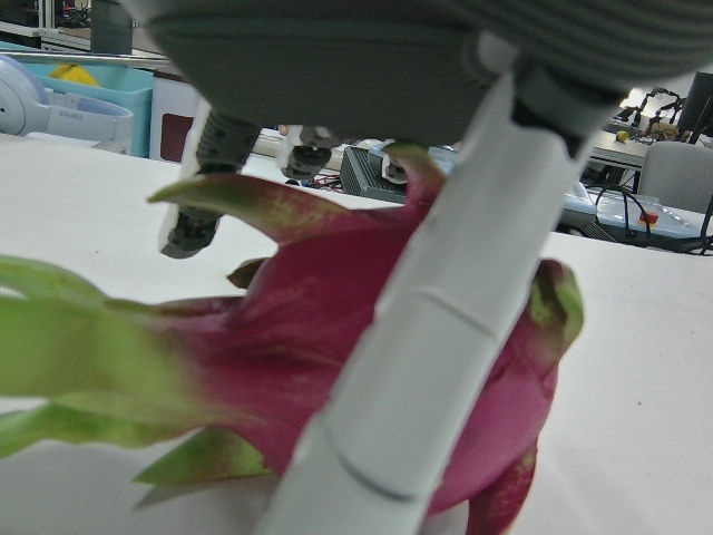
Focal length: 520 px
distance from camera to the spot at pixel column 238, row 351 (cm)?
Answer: 12.3 cm.
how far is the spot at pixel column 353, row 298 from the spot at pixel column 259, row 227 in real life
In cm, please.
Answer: 3.3 cm.
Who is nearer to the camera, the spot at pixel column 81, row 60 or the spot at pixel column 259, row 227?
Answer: The spot at pixel column 259, row 227.
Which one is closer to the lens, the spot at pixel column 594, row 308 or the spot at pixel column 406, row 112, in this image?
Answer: The spot at pixel column 406, row 112.
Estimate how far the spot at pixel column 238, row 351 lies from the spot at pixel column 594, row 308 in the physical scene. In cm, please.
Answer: 31.9 cm.
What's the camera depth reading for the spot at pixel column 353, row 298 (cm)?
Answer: 12.4 cm.
